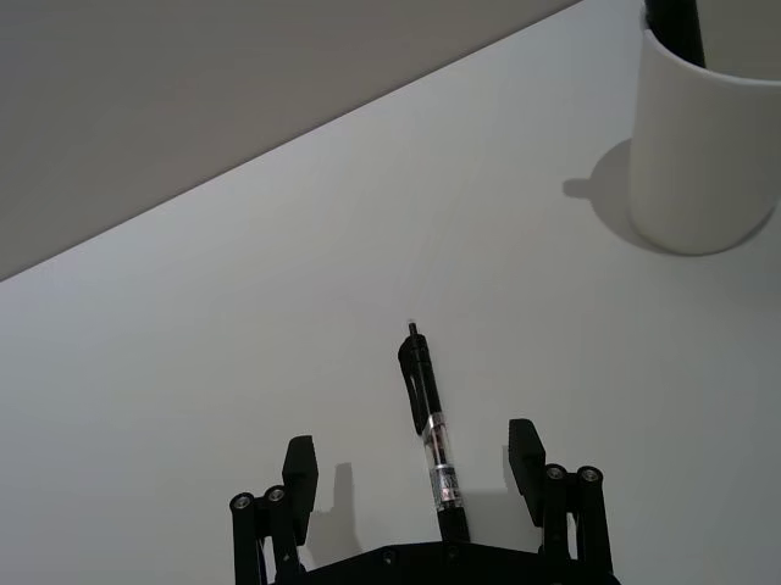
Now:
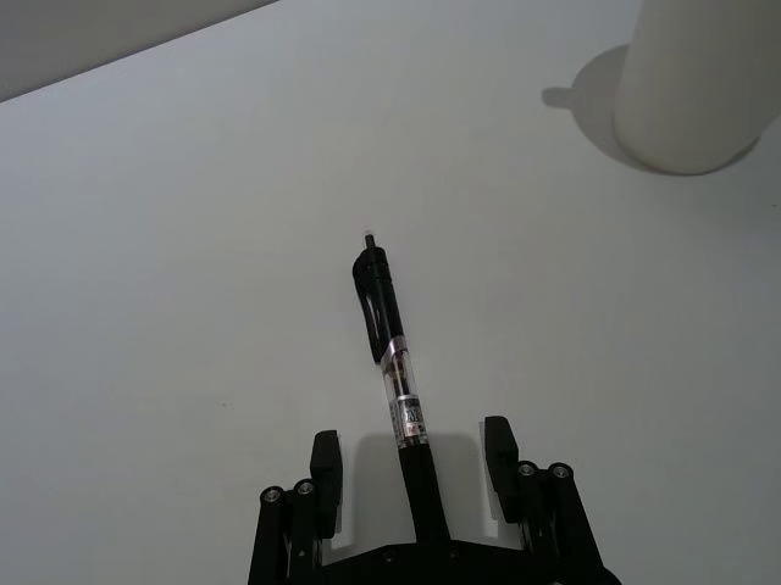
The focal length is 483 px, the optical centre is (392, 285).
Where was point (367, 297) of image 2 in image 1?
[411, 377]
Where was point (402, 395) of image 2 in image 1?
[439, 464]
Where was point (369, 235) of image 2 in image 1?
[412, 324]
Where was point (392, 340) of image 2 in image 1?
[431, 416]
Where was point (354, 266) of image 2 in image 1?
[399, 350]
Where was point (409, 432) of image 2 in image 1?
[445, 496]
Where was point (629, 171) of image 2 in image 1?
[644, 254]
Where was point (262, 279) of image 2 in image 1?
[325, 363]
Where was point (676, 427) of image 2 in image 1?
[691, 496]
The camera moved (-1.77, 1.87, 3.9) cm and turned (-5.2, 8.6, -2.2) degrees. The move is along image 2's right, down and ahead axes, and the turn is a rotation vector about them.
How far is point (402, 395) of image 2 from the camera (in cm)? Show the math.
Same point in image 1: (439, 464)
Lens distortion: small
With the camera's turn undone = (439, 464) rotated by (5.2, -8.6, 2.2) degrees = (360, 415)
Parallax in x = 360 − 402 = -42 px
Pixels from centre = 360 − 392 = -32 px
Depth = (focal length × move right − pixels from centre × move ahead) ÷ parallax = (483 × (-1.77) − (-32) × 3.9) ÷ (-42) = (-854.91 − (-124.8)) ÷ (-42) = -730.11 ÷ (-42) = 17.4 cm
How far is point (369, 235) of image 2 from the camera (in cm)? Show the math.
Same point in image 1: (412, 324)
Lens distortion: small
With the camera's turn undone = (412, 324) rotated by (5.2, -8.6, 2.2) degrees = (339, 279)
Parallax in y = 279 − 235 = 44 px
Pixels from centre = 279 − 285 = -6 px
Depth = (focal length × move down − pixels from centre × move ahead) ÷ parallax = (483 × 1.87 − (-6) × 3.9) ÷ 44 = (903.21 − (-23.4)) ÷ 44 = 926.61 ÷ 44 = 21.1 cm
